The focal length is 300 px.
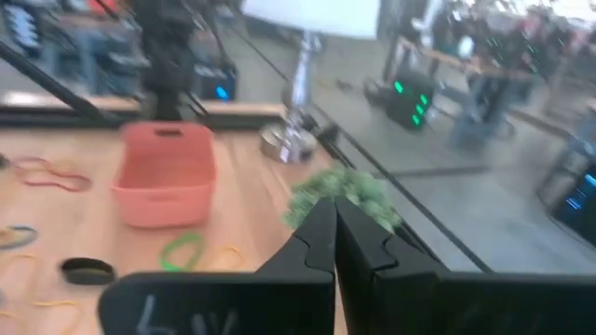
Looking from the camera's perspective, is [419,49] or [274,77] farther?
[419,49]

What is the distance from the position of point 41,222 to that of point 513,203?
2.934 metres

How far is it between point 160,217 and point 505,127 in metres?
4.395

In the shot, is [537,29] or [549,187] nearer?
[549,187]

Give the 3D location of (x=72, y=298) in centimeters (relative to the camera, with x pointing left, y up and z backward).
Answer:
(24.2, -14.1, -32.3)

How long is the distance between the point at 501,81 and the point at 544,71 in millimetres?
494

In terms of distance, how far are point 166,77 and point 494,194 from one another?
2.752m

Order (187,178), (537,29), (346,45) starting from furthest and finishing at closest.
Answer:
(346,45) > (537,29) > (187,178)

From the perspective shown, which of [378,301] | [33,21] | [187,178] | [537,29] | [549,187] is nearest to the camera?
[378,301]

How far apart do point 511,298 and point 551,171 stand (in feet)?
11.522

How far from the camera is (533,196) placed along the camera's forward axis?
258.5cm

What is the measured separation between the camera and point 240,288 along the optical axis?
0.034m

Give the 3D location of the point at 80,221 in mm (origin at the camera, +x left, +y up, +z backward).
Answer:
(300, -75, -416)

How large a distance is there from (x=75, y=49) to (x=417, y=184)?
2.390 meters

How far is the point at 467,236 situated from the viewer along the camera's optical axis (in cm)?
196.7

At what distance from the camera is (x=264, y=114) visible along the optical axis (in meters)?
0.829

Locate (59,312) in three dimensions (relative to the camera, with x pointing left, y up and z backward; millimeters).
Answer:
(245, -149, -309)

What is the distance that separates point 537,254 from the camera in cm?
193.9

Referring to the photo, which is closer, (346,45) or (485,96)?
(485,96)

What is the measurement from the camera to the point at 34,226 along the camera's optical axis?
1.290ft

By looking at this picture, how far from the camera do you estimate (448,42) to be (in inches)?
139.57

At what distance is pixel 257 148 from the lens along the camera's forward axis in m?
0.697

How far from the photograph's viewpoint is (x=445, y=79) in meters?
3.545
